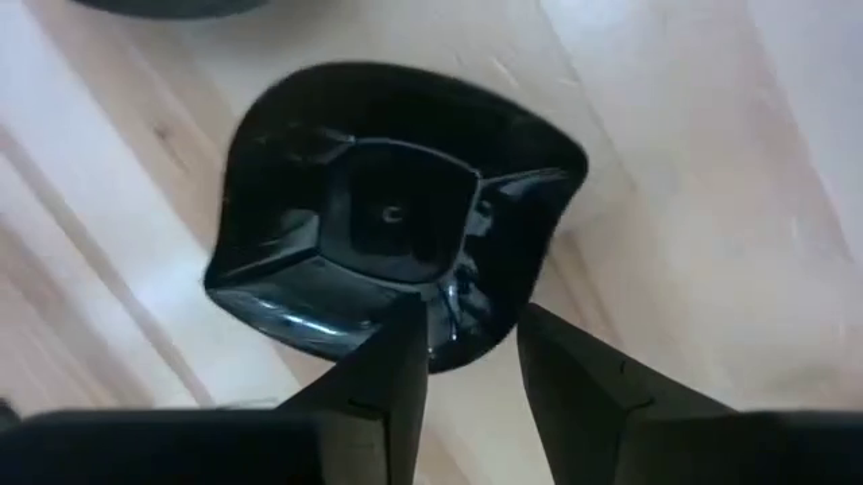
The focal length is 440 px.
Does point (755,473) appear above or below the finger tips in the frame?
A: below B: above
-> A
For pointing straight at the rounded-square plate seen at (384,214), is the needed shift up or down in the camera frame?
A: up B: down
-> A
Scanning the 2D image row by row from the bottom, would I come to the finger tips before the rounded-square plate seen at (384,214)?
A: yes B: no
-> A
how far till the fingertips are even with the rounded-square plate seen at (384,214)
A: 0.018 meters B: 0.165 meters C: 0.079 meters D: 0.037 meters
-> A
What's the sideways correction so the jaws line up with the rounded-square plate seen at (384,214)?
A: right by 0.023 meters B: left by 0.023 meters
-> B
